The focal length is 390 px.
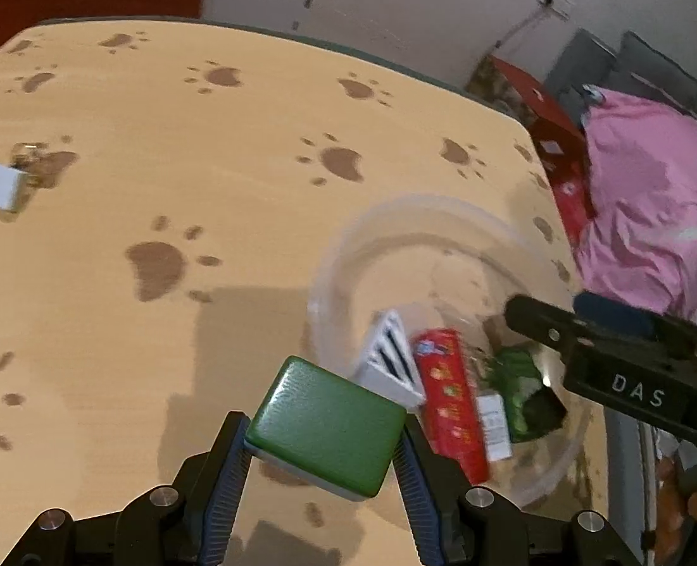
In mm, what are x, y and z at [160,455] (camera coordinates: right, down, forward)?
(-98, 89, 173)

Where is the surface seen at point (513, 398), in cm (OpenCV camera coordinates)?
(11.0, 7.4, 23.4)

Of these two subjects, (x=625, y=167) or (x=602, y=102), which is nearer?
(x=625, y=167)

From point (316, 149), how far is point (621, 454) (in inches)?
41.46

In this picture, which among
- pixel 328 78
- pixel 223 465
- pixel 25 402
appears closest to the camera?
pixel 223 465

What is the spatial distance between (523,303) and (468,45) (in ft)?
5.473

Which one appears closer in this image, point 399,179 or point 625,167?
point 399,179

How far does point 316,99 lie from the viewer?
0.366 meters

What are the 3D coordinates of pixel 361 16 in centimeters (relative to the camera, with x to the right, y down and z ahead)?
(7.5, -112.2, 136.2)

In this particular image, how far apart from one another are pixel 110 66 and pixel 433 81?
40.5cm

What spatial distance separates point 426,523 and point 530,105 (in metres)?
1.401

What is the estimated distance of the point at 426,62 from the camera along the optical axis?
1505 millimetres

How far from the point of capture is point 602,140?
116.5cm

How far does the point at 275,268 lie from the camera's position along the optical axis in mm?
252

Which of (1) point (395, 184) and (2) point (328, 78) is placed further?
(2) point (328, 78)

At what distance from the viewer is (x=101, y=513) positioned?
145 millimetres

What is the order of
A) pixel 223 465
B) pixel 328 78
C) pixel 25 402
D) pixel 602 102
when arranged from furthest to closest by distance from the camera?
pixel 602 102 > pixel 328 78 > pixel 25 402 > pixel 223 465

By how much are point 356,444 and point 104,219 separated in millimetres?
233

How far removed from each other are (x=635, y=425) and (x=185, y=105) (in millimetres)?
1187

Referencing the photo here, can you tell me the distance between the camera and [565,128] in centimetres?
115.1

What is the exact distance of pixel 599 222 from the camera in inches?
43.36

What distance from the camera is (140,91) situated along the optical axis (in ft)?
1.005

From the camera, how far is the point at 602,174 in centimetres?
113.9
